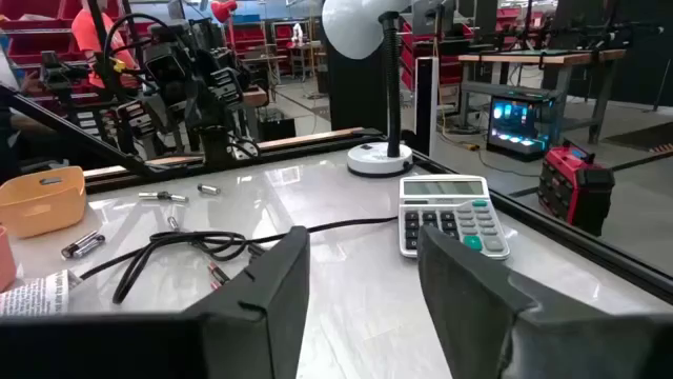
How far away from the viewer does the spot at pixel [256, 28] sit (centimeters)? 419.4 cm
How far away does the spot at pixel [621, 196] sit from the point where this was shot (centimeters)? 195.2 cm
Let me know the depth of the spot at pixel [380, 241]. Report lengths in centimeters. 43.1 cm
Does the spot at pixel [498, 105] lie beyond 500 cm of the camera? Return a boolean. False
